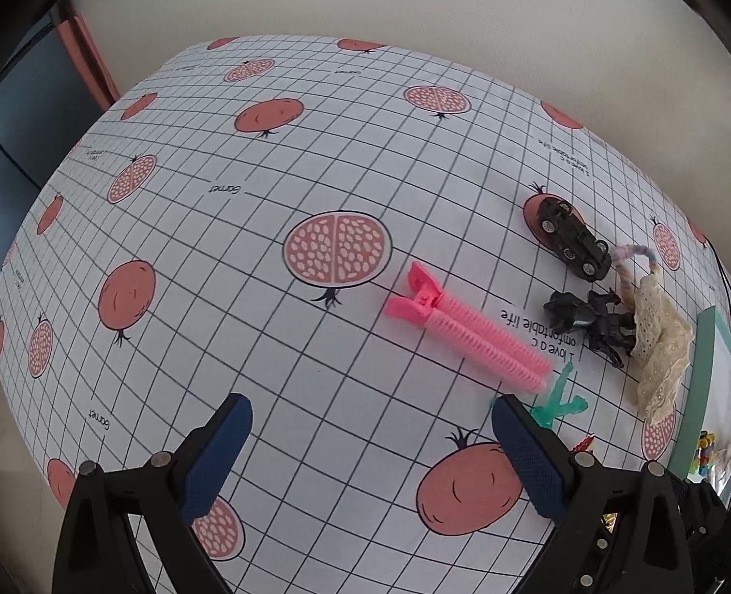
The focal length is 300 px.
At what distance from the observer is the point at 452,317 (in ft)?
0.540

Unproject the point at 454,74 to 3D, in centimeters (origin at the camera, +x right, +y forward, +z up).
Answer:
(11.7, 30.5, 30.2)

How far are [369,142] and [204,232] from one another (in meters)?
0.158

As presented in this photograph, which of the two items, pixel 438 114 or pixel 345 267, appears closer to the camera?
pixel 345 267

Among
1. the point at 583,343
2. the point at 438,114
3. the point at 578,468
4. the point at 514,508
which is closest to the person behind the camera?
the point at 578,468

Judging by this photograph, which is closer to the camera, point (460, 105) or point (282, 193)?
point (282, 193)

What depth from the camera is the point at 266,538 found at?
0.130m

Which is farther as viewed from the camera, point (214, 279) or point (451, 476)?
point (214, 279)

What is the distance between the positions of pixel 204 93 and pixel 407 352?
0.395 metres

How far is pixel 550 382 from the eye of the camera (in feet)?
0.560

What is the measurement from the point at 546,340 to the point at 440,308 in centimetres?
9.1

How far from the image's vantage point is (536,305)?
191mm

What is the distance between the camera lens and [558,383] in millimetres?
170

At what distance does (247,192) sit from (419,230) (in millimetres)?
138

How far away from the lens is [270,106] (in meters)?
0.261

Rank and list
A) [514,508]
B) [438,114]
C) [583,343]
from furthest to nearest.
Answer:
[438,114] → [583,343] → [514,508]

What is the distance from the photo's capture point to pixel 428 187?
22.3cm

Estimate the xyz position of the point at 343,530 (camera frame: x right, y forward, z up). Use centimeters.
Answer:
(-1.4, 13.6, -13.7)

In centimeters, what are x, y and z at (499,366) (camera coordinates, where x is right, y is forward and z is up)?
(7.7, 15.5, -4.0)

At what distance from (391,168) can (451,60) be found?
11.42 inches

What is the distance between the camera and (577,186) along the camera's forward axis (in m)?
0.242

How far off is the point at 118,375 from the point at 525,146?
429 mm

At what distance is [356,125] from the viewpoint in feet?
0.817
